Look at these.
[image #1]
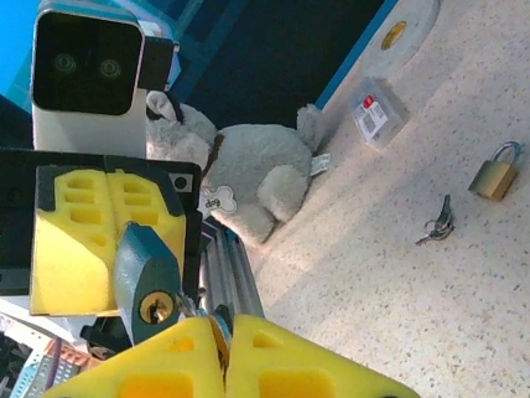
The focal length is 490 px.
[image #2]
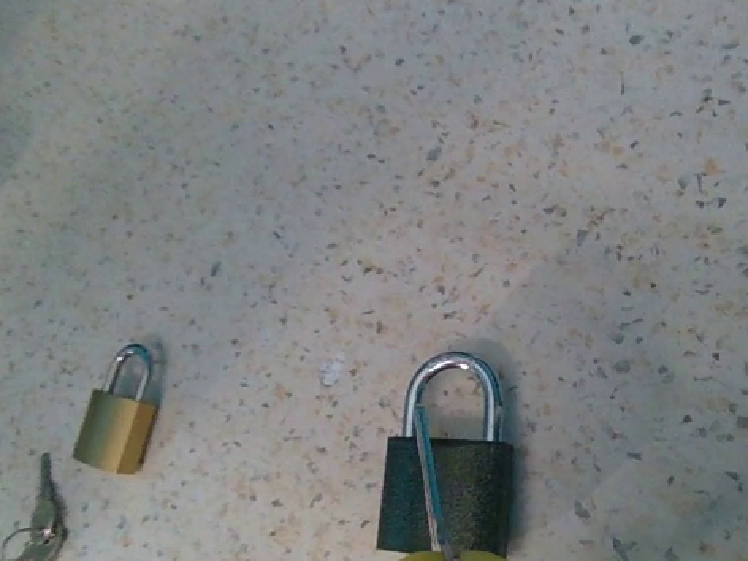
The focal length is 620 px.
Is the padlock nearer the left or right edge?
left
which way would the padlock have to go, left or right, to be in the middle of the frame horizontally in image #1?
left
